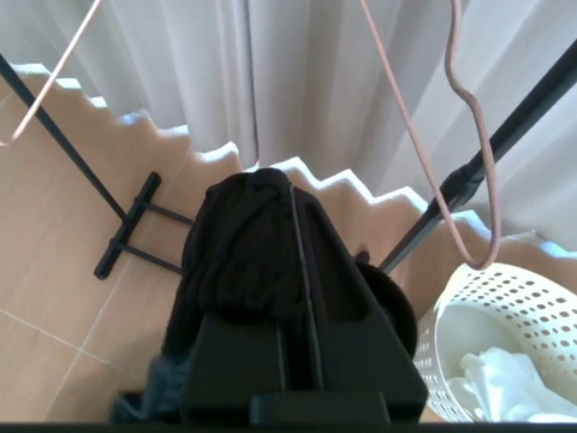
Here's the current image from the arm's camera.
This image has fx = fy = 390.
| closer one (the spot at pixel (72, 22), the spot at pixel (545, 111)) | the spot at pixel (545, 111) |
| the spot at pixel (30, 347) depth | 3.7 feet |
| the spot at pixel (116, 60) observed depth | 4.0 feet |
| the spot at pixel (137, 254) depth | 4.0 feet |
| the spot at pixel (66, 132) distance from viewpoint | 4.7 feet |
| the spot at pixel (154, 253) distance to camera | 4.1 feet |
